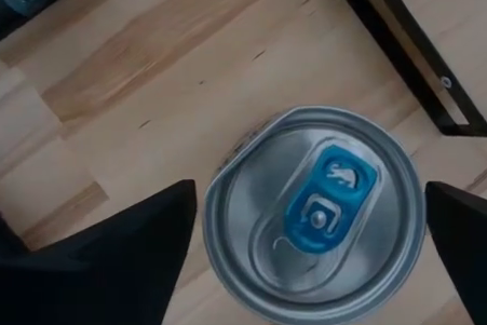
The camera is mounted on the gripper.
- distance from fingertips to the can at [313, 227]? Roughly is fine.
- 3 centimetres.
